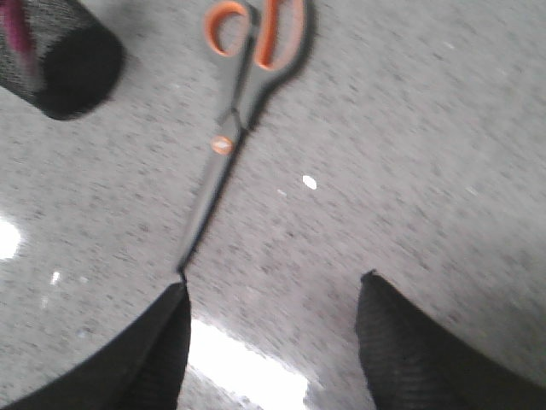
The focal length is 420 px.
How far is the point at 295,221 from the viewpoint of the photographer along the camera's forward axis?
23.7 cm

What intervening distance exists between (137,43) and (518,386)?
0.329m

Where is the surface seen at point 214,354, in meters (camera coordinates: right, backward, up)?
(-0.033, -0.226, -0.085)

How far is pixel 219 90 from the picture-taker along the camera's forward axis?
284 millimetres

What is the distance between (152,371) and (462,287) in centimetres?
16.5

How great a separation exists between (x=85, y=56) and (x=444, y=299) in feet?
0.916

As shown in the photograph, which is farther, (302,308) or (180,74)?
(180,74)

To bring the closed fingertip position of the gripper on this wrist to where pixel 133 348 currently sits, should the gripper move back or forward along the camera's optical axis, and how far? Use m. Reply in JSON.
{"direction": "back", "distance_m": 0.037}

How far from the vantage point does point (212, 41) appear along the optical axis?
29.0cm

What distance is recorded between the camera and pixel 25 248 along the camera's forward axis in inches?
11.37

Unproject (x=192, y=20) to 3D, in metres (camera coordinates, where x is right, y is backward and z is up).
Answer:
(-0.063, -0.314, 0.131)

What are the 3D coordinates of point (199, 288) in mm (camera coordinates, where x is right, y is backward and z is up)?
(-44, -241, -53)

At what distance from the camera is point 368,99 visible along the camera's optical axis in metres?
0.249

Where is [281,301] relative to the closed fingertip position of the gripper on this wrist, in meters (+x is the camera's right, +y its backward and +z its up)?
(0.002, -0.107, -0.025)

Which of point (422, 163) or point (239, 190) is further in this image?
point (239, 190)

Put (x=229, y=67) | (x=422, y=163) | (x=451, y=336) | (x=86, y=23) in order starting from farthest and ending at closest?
(x=86, y=23) → (x=229, y=67) → (x=422, y=163) → (x=451, y=336)

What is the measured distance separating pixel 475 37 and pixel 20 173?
12.67 inches

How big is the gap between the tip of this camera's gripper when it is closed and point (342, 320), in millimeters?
105

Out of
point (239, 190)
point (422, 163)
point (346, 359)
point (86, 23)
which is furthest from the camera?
point (86, 23)

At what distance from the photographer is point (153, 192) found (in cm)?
27.2

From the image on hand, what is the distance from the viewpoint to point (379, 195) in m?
0.228

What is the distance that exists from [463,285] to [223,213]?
13.5 centimetres

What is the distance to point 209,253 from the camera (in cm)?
24.6

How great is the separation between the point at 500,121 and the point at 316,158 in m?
0.099

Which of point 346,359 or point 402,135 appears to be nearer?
point 346,359

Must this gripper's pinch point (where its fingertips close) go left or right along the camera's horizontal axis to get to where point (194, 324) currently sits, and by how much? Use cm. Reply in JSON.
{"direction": "left", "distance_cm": 4.7}

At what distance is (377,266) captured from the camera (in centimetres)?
21.6
